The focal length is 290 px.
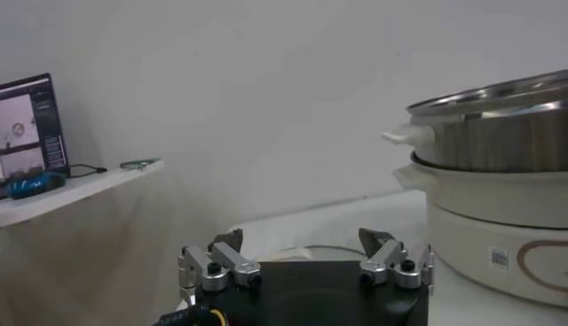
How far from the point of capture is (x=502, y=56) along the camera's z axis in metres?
0.641

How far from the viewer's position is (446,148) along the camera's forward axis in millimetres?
330

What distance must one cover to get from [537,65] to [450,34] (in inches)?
7.94

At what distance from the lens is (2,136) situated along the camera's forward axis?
2.363ft

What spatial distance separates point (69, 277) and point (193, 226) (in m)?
0.447

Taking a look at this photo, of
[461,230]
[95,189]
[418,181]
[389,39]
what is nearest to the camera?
[461,230]

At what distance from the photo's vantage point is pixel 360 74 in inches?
26.80

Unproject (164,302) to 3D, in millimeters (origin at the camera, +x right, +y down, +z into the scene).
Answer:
(-361, 404, 855)

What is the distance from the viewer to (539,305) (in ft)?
0.980

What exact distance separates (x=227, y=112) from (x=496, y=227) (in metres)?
0.599

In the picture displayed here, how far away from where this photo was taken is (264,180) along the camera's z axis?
0.755 metres

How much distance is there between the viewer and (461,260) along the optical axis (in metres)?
0.350

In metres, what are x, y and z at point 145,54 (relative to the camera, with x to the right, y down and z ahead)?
(-0.356, -0.280, 0.727)

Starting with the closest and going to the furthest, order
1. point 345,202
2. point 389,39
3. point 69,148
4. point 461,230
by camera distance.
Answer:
1. point 461,230
2. point 389,39
3. point 345,202
4. point 69,148

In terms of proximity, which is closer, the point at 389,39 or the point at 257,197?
the point at 389,39

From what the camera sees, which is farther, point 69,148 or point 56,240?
point 56,240

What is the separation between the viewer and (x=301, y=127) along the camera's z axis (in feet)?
2.360

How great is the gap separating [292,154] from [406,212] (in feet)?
0.970

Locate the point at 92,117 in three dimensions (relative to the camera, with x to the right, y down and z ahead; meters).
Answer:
(-0.520, -0.130, 0.774)

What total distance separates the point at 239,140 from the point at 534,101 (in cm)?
59.6

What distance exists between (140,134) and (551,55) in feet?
3.241

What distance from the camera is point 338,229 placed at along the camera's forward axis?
0.588 meters
